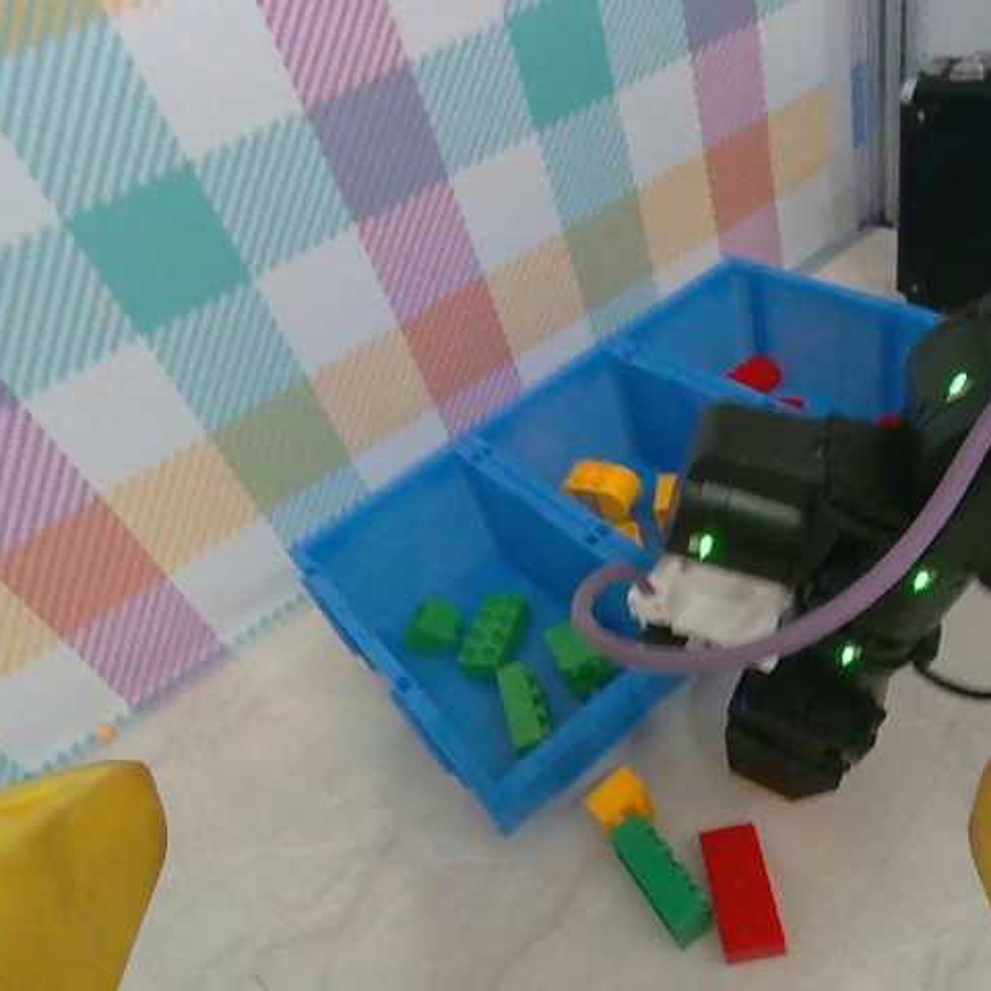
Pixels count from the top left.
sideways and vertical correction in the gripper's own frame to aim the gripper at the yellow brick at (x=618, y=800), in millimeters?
Right by 34 millimeters and down by 285 millimeters.
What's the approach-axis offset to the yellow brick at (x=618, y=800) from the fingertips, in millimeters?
272 millimeters.
